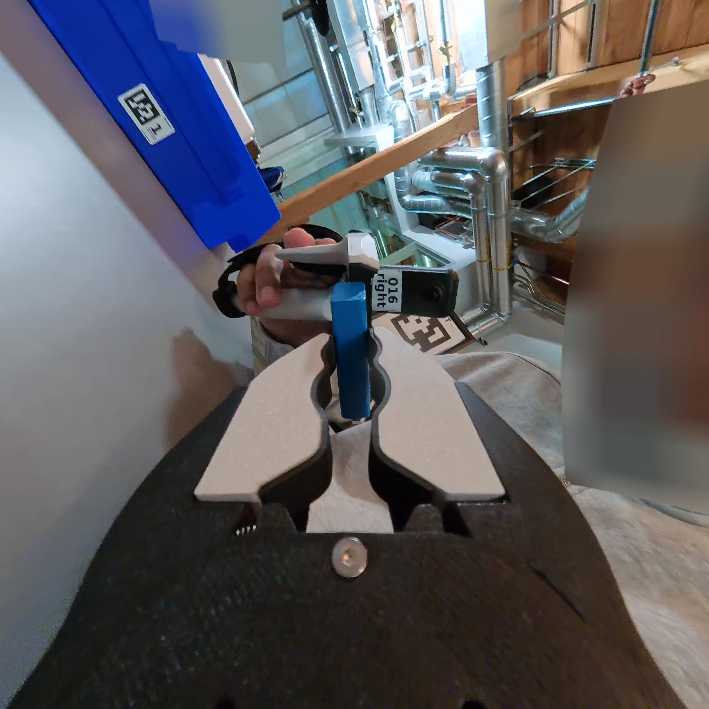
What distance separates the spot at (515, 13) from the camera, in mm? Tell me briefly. The camera sees the spot at (515, 13) at a depth of 1948 millimetres.
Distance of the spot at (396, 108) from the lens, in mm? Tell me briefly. The spot at (396, 108) has a depth from the camera of 3451 millimetres.
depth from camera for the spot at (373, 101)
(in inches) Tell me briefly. In this image, the depth of the spot at (373, 101) is roughly 177.1 inches.
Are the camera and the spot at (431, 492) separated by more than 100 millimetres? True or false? false
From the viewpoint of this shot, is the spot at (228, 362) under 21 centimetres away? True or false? false
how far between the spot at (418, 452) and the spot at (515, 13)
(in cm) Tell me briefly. The distance separating the spot at (418, 452) and the spot at (515, 13) is roughly 311.2 centimetres.
